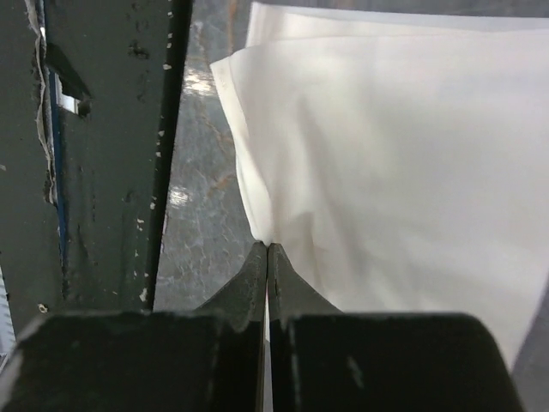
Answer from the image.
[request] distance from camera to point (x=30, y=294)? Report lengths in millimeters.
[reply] 248 millimeters
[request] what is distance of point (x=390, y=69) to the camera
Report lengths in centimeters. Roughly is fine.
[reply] 13 centimeters
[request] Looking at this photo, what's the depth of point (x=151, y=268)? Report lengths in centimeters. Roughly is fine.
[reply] 21 centimeters
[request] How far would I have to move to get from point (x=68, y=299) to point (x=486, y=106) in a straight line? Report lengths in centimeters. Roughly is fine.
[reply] 28 centimeters
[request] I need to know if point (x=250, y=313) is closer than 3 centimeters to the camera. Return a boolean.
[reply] false
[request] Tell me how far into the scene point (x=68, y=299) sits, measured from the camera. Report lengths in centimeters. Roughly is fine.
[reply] 24 centimeters
